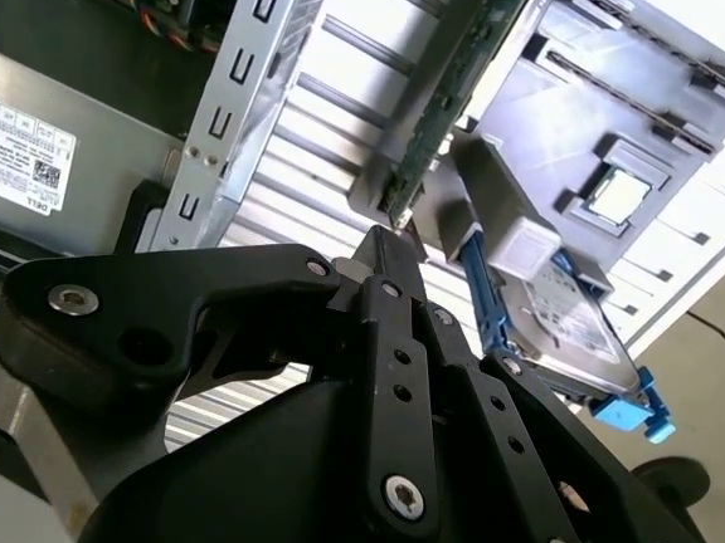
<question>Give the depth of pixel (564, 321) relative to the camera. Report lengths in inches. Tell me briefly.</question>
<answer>The range from the camera to pixel (564, 321) is 12.1 in.</answer>
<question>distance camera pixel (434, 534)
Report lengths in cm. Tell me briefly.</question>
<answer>From the viewpoint of this photo, pixel (434, 534) is 6.0 cm away.</answer>
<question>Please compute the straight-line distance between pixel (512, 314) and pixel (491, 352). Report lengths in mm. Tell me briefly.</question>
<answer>distance from pixel (512, 314) to pixel (491, 352) is roughly 174 mm</answer>
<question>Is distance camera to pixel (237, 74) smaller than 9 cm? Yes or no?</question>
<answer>No</answer>
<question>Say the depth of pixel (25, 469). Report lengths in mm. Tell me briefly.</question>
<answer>The distance between the lens and pixel (25, 469) is 74 mm.</answer>
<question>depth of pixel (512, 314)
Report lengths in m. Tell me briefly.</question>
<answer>Pixel (512, 314) is at a depth of 0.283 m.</answer>
